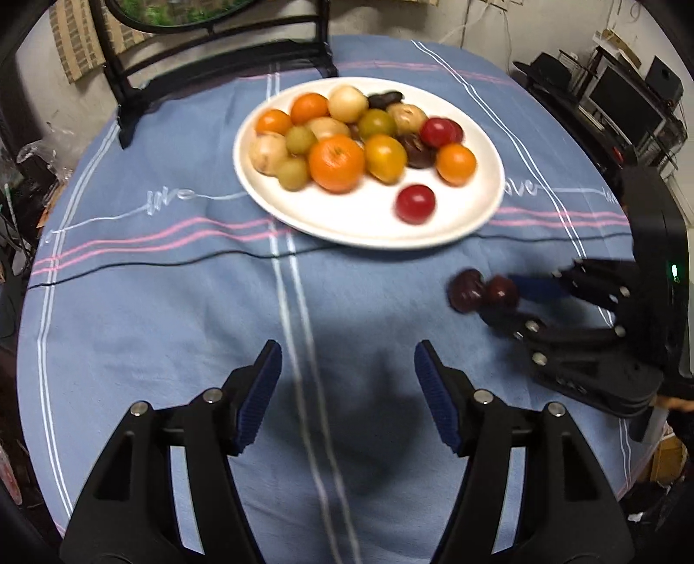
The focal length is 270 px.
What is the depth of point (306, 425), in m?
0.148
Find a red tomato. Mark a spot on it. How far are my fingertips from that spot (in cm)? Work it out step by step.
Where the fingertips would meet: at (345, 344), depth ≈ 13.1 cm
Red tomato: at (415, 202), depth ≈ 18.6 cm
Forward = object depth − fingertip depth = 18.6 − 13.1 = 5.5 cm
Right of the fingertips ≈ 5.1 cm
Down from the fingertips ≈ -8.8 cm
Distance = √(forward² + right² + down²) = √(5.5² + 5.1² + (-8.8)²) = 11.6 cm
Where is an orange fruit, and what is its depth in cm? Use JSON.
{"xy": [336, 159], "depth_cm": 18.7}
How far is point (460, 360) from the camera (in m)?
0.171
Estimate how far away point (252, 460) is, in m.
0.134
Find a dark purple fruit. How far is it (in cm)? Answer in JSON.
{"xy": [466, 288], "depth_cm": 17.2}
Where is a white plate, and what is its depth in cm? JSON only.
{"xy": [360, 218], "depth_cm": 20.7}
